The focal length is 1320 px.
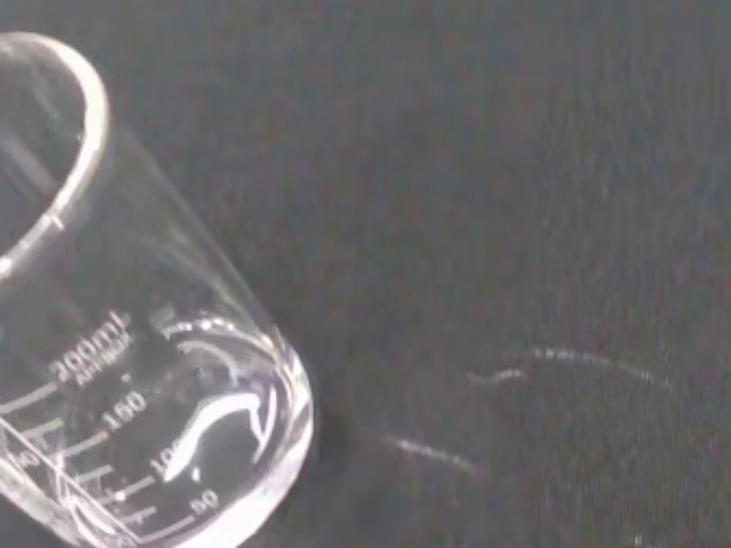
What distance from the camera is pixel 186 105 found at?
373 millimetres

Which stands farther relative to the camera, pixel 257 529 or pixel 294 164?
pixel 294 164

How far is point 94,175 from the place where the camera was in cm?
22.2

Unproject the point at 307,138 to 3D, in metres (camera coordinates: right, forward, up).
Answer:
(-0.015, 0.346, 0.035)

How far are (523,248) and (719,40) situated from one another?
2.79 inches

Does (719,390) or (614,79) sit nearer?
(719,390)

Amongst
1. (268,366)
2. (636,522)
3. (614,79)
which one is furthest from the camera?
(614,79)

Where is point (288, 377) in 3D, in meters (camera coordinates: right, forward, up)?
(-0.017, 0.285, -0.022)

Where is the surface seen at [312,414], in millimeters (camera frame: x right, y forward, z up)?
(-12, 290, -31)

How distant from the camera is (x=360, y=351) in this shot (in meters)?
0.297

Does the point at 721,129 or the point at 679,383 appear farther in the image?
the point at 721,129

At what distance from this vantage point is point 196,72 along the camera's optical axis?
380mm

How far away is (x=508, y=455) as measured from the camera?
0.266 meters

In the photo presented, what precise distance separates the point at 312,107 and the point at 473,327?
0.305 ft

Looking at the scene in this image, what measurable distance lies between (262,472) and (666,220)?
0.336 ft

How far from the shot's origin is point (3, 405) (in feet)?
0.753

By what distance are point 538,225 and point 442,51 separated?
7.0 cm

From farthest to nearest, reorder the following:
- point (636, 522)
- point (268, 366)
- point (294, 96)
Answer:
point (294, 96), point (268, 366), point (636, 522)

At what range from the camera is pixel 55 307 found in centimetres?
22.1

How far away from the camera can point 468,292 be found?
0.295 m

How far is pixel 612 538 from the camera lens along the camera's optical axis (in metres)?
0.247

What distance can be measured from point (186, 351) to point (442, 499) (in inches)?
2.36

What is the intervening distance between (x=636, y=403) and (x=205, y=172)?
0.142 metres
